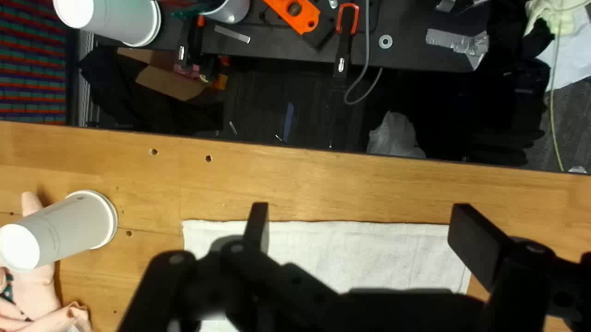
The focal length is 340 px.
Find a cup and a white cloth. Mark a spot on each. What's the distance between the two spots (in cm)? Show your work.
Cup: pixel (70, 227), depth ≈ 43.2 cm
White cloth: pixel (360, 255), depth ≈ 45.4 cm
Offset across the image ≈ 37.5 cm
Depth offset = 45.4 - 43.2 = 2.2 cm
Total distance = √(offset across the image² + depth offset²) = √(37.5² + 2.2²) = 37.6 cm
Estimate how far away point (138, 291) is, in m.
0.09
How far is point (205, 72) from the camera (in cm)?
58.7
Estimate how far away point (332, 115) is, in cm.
128.8
